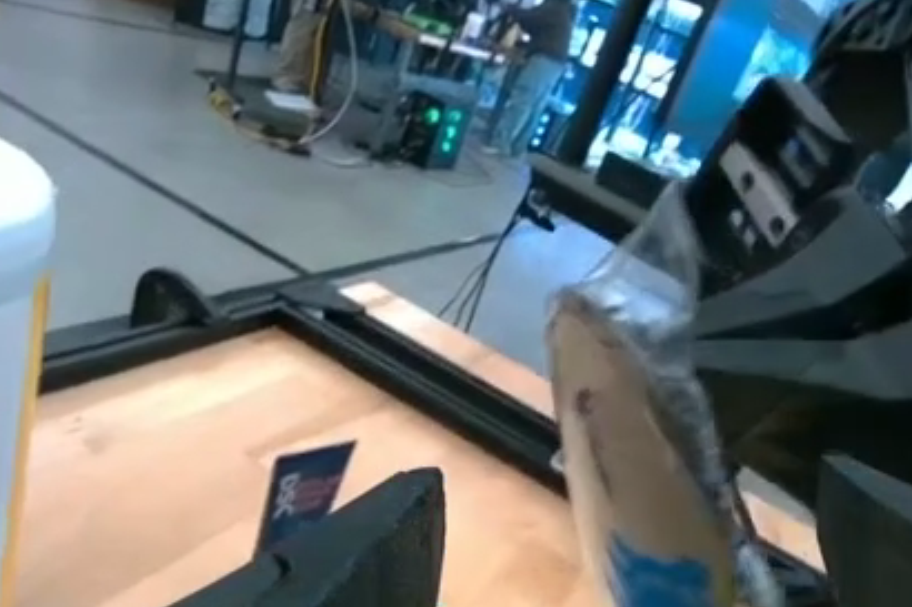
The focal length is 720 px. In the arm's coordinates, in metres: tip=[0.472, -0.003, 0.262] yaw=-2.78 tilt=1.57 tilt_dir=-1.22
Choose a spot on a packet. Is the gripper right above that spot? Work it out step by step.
Packet: at (655, 485)
Where the gripper would land: below the image
Error right in the image ≈ 0.010 m
Error up in the image ≈ 0.015 m
Image right, in the arm's axes = (cos(yaw), sin(yaw)) = (cos(-2.78), sin(-2.78)) = (-0.935, -0.354)
Image up, in the arm's axes = (-sin(yaw), cos(yaw)) = (0.354, -0.935)
Move = error right · image right + error up · image up = 0.010 · (-0.935, -0.354) + 0.015 · (0.354, -0.935) = (-0.004, -0.018) m
Target = tip + move = (0.472, -0.003) + (-0.004, -0.018) = (0.468, -0.021) m
Length of the move = √((-0.004)² + (-0.018)²) = 0.018 m
Lined up (within 0.02 m)? 0.018 < 0.02, so yes
